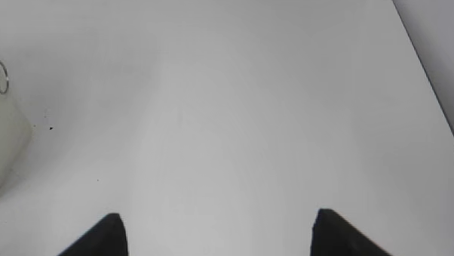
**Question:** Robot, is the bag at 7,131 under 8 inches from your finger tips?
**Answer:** No.

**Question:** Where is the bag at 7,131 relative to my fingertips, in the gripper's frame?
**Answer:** Left 7.9 inches, then down 1.8 inches, then forward 9.6 inches.

